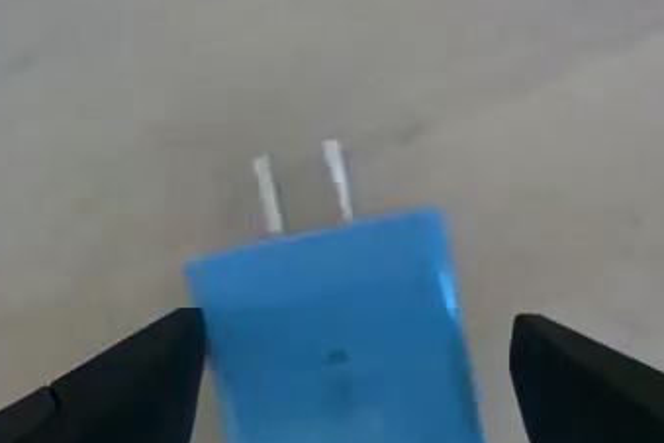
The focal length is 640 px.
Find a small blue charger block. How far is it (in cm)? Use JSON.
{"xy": [339, 391], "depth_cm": 10.6}
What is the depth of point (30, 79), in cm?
13.0
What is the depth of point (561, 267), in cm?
14.3
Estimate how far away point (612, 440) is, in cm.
7.7
